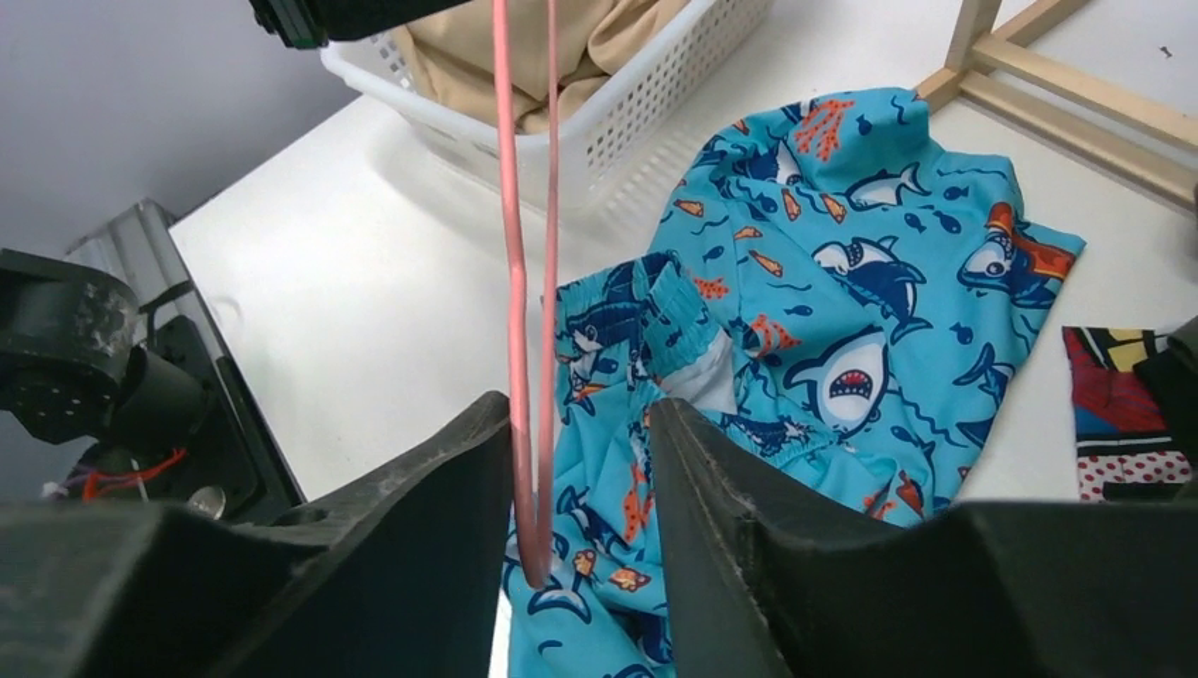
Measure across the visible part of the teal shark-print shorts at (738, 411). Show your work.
True size ≈ 39.3 cm
Edge pixels: (512, 636), (996, 156)
Size in the image = √((996 − 512)² + (636 − 156)²) = 682 px
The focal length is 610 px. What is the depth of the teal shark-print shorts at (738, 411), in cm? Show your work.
Depth = focal length × true size ÷ size in the image = 610 × 39.3 ÷ 682 = 35.2 cm
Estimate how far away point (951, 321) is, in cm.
33.7
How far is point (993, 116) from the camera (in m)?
0.416
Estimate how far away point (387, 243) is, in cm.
49.4
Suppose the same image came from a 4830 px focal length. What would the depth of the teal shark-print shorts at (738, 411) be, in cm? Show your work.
Depth = focal length × true size ÷ size in the image = 4830 × 39.3 ÷ 682 = 278.3 cm
